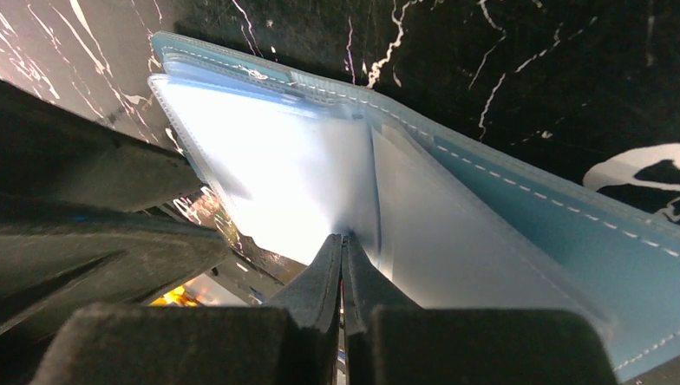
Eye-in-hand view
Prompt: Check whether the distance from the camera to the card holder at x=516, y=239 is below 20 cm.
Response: Yes

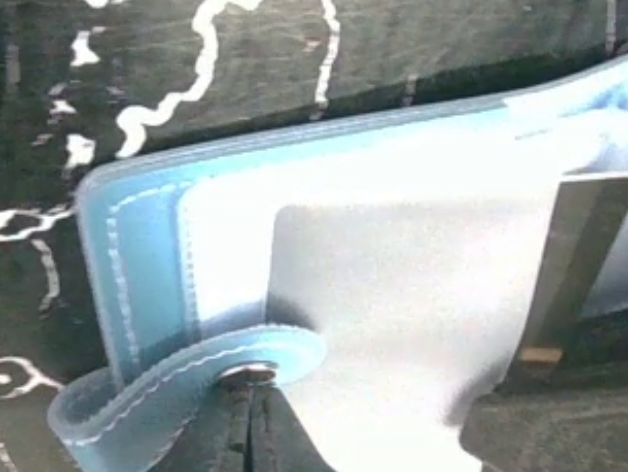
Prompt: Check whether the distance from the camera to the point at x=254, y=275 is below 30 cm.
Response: Yes

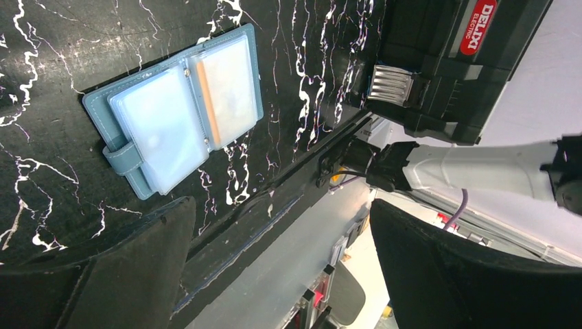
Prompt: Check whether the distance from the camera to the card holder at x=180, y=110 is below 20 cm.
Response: No

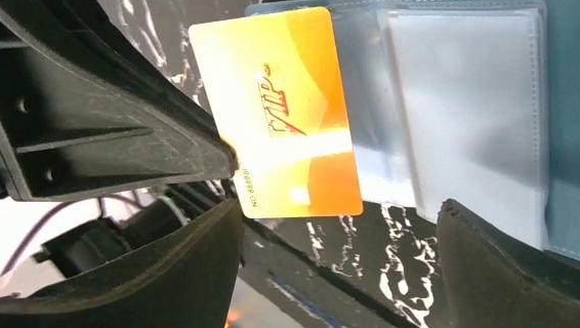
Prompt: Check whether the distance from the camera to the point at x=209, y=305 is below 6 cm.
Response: No

